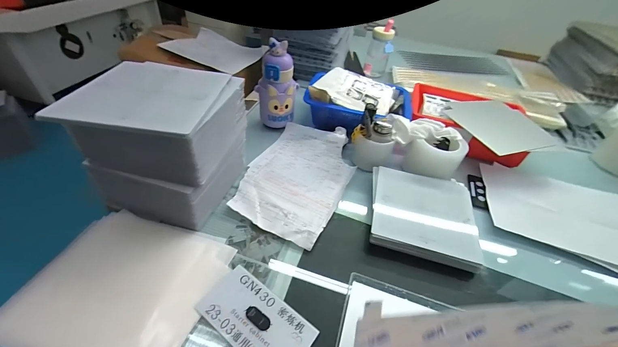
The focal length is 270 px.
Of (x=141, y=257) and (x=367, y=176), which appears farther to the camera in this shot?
(x=367, y=176)

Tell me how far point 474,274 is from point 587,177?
65.1 cm

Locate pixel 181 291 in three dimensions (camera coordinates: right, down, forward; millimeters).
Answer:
(-176, 164, 370)

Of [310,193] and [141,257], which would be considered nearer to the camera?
[141,257]

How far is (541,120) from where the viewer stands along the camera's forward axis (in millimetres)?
788

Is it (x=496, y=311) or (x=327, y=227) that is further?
(x=327, y=227)

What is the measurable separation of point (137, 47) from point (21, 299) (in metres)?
0.819

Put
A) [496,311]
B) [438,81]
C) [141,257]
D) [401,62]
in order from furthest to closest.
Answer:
[401,62], [438,81], [141,257], [496,311]

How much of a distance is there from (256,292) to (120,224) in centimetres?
26.1

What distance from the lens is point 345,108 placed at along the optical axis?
25.46 inches

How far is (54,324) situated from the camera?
32.3cm

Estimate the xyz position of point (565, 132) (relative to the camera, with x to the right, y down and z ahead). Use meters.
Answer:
(0.787, -0.125, 0.820)

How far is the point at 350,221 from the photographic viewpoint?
1.629ft

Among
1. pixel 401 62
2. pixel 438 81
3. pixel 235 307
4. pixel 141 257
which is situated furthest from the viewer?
pixel 401 62

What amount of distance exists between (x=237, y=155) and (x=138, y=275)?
246mm

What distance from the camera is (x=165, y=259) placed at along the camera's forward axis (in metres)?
0.403

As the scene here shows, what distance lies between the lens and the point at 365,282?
1.328 ft

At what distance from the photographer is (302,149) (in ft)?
2.048

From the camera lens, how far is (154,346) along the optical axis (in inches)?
12.58

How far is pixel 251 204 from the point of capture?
0.496 meters

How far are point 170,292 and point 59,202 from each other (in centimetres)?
152.9

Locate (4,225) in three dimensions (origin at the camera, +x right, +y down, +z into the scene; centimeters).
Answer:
(-142.7, 24.6, 125.4)

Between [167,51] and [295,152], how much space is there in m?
0.598
